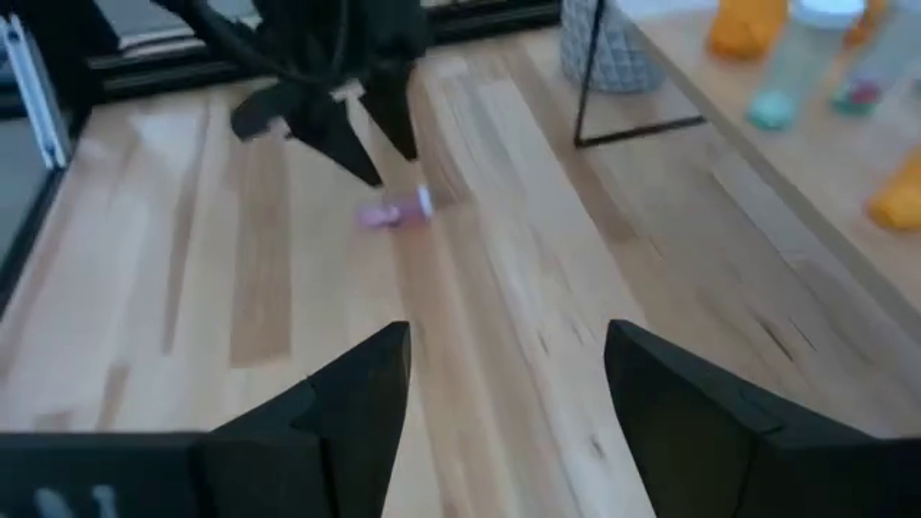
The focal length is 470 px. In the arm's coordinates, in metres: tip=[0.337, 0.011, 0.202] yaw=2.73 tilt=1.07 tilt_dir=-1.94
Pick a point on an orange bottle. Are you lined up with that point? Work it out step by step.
Orange bottle: at (894, 209)
Where the gripper would land if lowered vertically: below the image
Gap right in the image ≈ 0.169 m
Gap up in the image ≈ 0.090 m
Image right, in the arm's axes = (cos(yaw), sin(yaw)) = (cos(2.73), sin(2.73)) = (-0.916, 0.400)
Image up, in the arm's axes = (-sin(yaw), cos(yaw)) = (-0.400, -0.916)
Move = gap right × image right + gap up × image up = 0.169 × (-0.916, 0.400) + 0.090 × (-0.400, -0.916) = (-0.191, -0.015) m
New position = tip + move = (0.337, 0.011) + (-0.191, -0.015) = (0.146, -0.004) m
Distance to move = √((-0.191)² + (-0.015)²) = 0.192 m
Lined up (within 0.02 m)? 0.192 ≥ 0.02, so no
